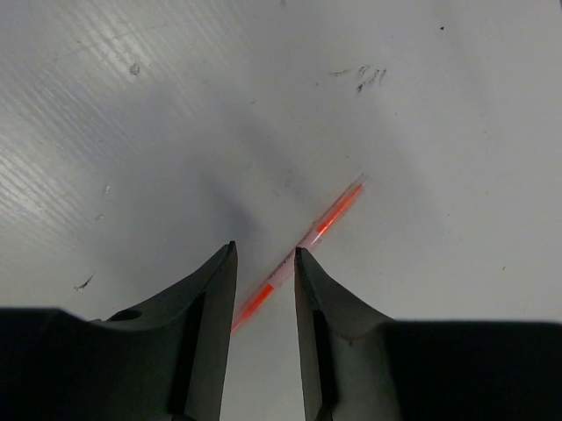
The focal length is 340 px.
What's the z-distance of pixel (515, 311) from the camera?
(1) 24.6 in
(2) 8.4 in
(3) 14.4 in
3

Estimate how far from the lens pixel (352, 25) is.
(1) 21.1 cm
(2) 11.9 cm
1

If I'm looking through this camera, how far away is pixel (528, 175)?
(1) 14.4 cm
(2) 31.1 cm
2

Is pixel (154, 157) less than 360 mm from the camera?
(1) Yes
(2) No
1

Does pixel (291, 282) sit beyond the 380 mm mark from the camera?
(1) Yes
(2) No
2

